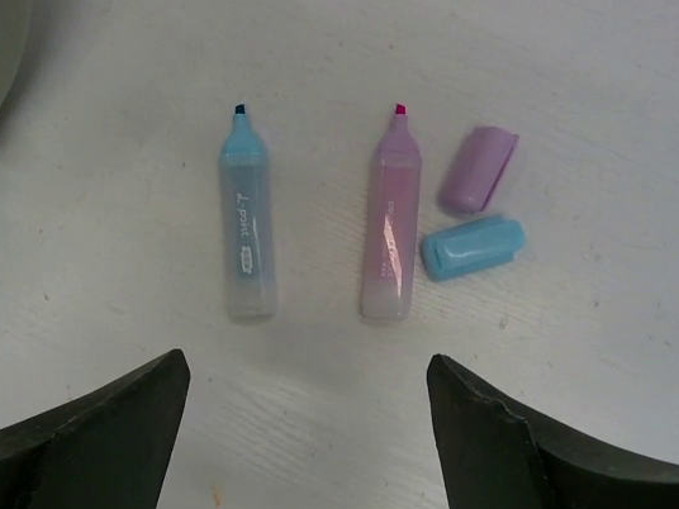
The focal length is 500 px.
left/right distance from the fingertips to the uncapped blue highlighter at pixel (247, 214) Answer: Left: 3.3 centimeters
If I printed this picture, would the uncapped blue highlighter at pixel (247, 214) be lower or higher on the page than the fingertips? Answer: Higher
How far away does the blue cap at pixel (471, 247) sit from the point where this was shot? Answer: 23.2 centimeters
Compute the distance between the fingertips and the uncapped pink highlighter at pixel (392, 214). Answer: 11.3 centimeters
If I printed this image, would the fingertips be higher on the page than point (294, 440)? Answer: Yes
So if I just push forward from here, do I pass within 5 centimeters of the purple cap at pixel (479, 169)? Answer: No
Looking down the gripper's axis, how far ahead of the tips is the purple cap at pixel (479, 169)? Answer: 11.4 centimeters
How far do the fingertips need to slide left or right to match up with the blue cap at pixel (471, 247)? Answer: Right: 7.3 centimeters
